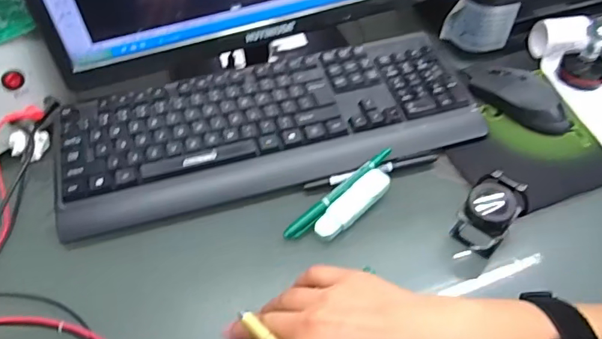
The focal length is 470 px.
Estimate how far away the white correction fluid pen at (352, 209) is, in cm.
44.5
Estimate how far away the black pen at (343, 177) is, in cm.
47.0
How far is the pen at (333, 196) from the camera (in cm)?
45.4
